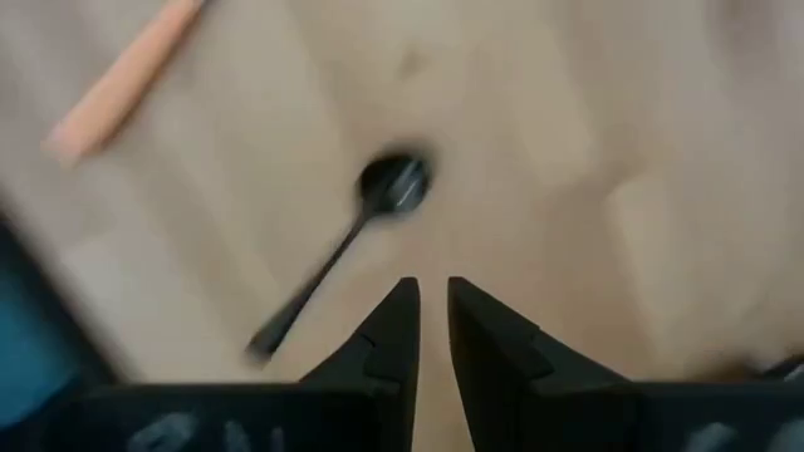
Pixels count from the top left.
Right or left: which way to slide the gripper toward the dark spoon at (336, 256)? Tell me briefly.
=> Left, no doubt.
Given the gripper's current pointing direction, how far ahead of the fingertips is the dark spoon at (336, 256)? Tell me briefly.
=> Roughly 5.4 inches ahead of the tips.
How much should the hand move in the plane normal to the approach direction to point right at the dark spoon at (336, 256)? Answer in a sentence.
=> It's 2.1 inches to the left and 2.0 inches down in the gripper's frame.
